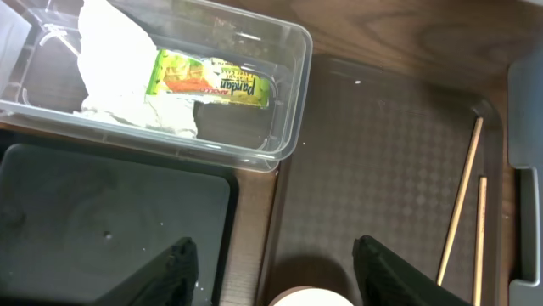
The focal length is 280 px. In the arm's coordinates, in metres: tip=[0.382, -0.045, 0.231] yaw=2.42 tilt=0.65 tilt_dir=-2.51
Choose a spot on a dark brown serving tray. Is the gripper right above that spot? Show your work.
Dark brown serving tray: pixel (370, 174)
Spot straight below the gripper: (239, 217)
Gap right in the picture ≈ 0.167 m
Gap up in the picture ≈ 0.054 m
Picture right, in the arm's axes = (cos(yaw), sin(yaw)) = (cos(2.42), sin(2.42)) = (-0.751, 0.661)
Picture up, in the arm's axes = (-sin(yaw), cos(yaw)) = (-0.661, -0.751)
Move = gap right × picture right + gap up × picture up = 0.167 × (-0.751, 0.661) + 0.054 × (-0.661, -0.751) = (-0.161, 0.070) m
Goal = tip + move = (0.382, -0.045) + (-0.161, 0.070) = (0.221, 0.025) m
Distance to move = √((-0.161)² + 0.070²) = 0.176 m
Lined up (within 0.02 m)? 0.176 ≥ 0.02, so no
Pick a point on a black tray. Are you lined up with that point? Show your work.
Black tray: pixel (142, 198)
Spot straight below the gripper: (239, 217)
Gap right in the picture ≈ -0.111 m
Gap up in the picture ≈ 0.021 m
Picture right, in the arm's axes = (cos(yaw), sin(yaw)) = (cos(2.42), sin(2.42)) = (-0.751, 0.661)
Picture up, in the arm's axes = (-sin(yaw), cos(yaw)) = (-0.661, -0.751)
Move = gap right × picture right + gap up × picture up = -0.111 × (-0.751, 0.661) + 0.021 × (-0.661, -0.751) = (0.069, -0.089) m
Goal = tip + move = (0.382, -0.045) + (0.069, -0.089) = (0.451, -0.134) m
Distance to move = √(0.069² + (-0.089)²) = 0.113 m
Lined up (within 0.02 m)? 0.113 ≥ 0.02, so no
